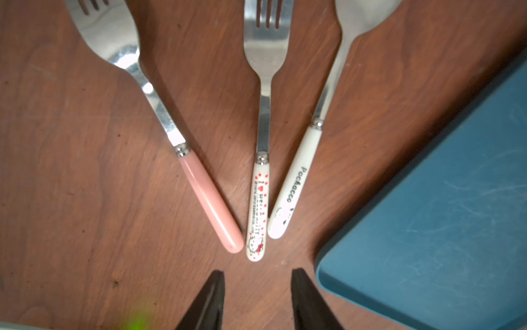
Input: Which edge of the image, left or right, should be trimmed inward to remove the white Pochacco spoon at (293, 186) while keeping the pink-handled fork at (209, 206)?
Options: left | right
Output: right
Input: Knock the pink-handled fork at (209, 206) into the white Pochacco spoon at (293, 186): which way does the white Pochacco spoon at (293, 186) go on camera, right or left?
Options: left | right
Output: right
